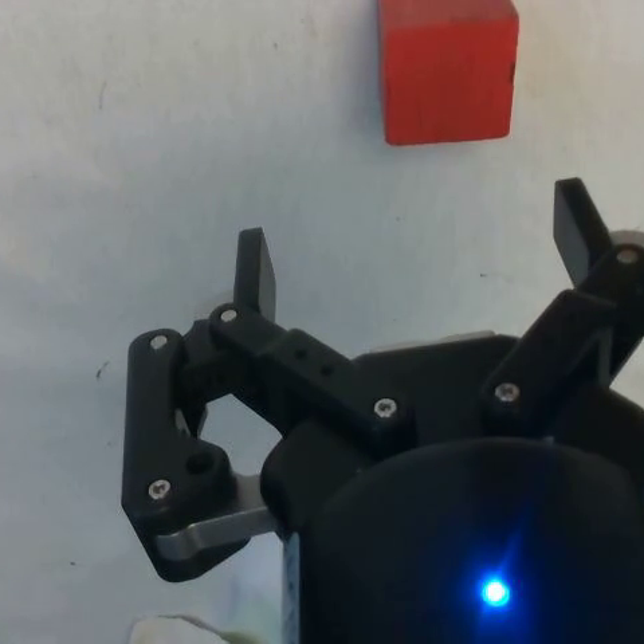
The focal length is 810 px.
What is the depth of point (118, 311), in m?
0.452
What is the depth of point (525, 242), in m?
0.421
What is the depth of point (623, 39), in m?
0.352
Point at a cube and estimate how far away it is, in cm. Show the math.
Location: (447, 50)
Edge pixels: (381, 72), (514, 72)
Apparent size = 514 - 381 = 133 px
Actual size ~ 4.9 cm
Depth = focal length * actual size / apparent size = 810 * 4.9 / 133 = 29.8 cm
